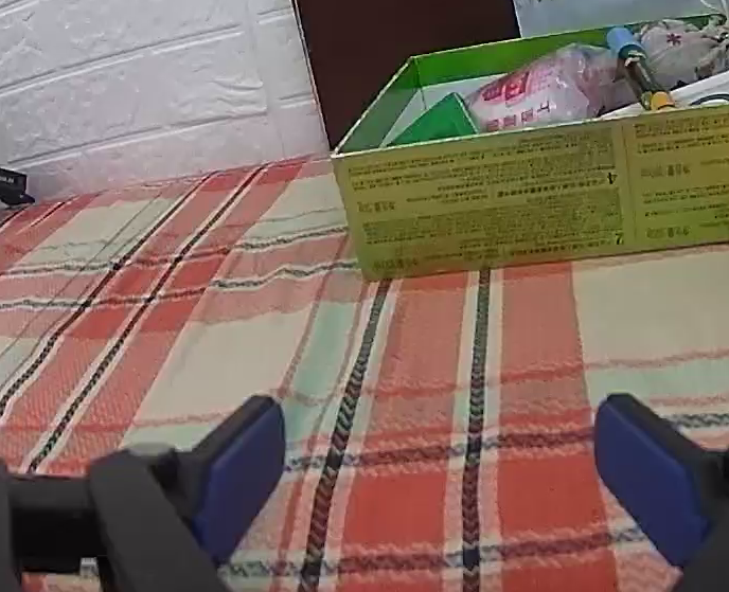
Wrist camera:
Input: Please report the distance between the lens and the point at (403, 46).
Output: 58.8cm
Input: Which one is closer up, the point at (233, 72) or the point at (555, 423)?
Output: the point at (555, 423)
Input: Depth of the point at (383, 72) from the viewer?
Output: 60.2cm
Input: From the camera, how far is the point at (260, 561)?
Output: 24.3cm
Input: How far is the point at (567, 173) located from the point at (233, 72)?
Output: 38.6cm
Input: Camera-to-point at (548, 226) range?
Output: 35.9cm
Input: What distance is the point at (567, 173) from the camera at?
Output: 34.3cm
